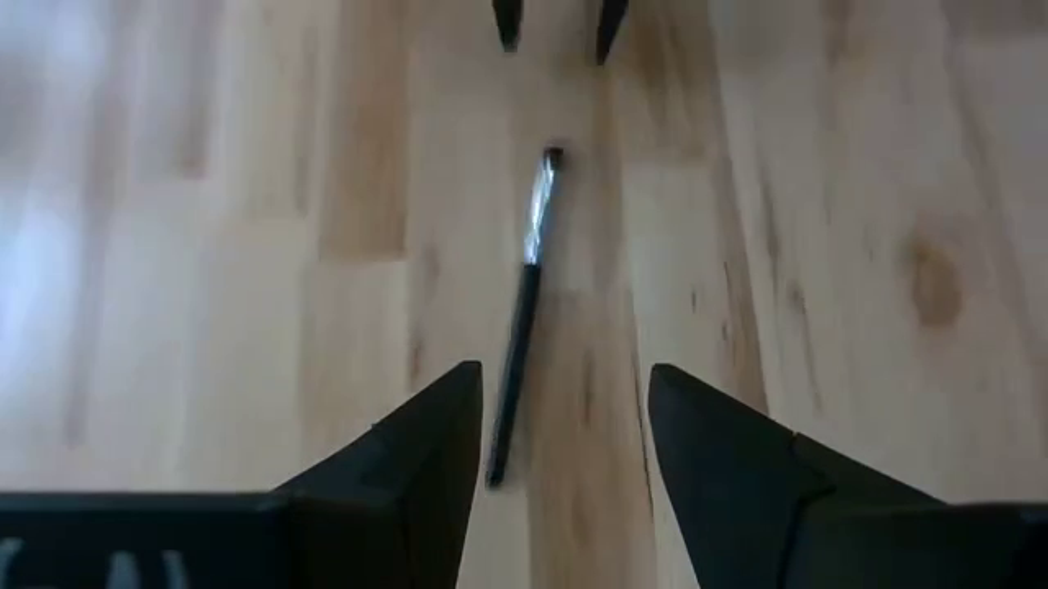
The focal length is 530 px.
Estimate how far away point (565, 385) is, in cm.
19.6
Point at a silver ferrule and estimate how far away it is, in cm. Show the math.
Pixel: (544, 188)
Edge pixels: (528, 264), (552, 149)
Apparent size = √((552 − 528)² + (264 − 149)²) = 117 px
Actual size ≈ 4.9 cm
Distance = focal length × actual size / apparent size = 530 × 4.9 / 117 = 22.2 cm
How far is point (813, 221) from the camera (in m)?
0.20
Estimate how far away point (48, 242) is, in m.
0.23
